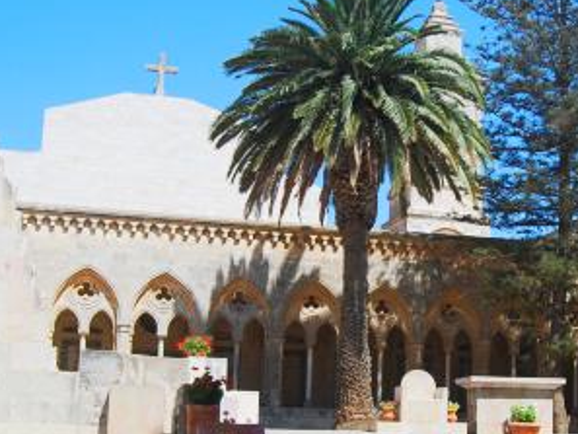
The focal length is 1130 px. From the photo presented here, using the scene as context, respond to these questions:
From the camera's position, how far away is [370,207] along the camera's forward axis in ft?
81.2

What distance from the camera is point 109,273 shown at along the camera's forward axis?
1134 inches

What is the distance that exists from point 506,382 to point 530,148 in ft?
38.6

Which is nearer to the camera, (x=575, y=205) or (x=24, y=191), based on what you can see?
(x=575, y=205)

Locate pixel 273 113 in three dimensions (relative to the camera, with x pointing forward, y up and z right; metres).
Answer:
(24.67, 2.23, -0.32)

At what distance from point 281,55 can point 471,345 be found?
1121 cm

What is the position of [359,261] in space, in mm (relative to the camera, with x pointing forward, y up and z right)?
(24774, -983, 1544)

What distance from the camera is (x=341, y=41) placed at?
23.8 meters

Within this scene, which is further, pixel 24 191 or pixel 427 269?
pixel 24 191

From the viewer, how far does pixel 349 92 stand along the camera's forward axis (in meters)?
23.2

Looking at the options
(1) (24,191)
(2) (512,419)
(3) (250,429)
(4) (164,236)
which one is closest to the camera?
(3) (250,429)

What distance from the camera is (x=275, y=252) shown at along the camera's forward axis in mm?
29953

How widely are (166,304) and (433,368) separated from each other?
9035 millimetres

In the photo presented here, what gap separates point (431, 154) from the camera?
24.6 metres

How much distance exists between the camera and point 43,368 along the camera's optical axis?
18.9 m

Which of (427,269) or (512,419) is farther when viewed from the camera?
(427,269)

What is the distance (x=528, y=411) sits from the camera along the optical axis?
16810mm

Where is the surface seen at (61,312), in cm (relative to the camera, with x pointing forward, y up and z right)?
(2890, -239, -564)

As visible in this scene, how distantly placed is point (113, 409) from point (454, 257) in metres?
19.4

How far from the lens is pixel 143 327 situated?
3159cm

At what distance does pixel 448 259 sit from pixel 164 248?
768 centimetres

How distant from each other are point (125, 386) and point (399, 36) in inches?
532

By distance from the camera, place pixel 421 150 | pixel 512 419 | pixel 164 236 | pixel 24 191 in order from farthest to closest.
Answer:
1. pixel 24 191
2. pixel 164 236
3. pixel 421 150
4. pixel 512 419
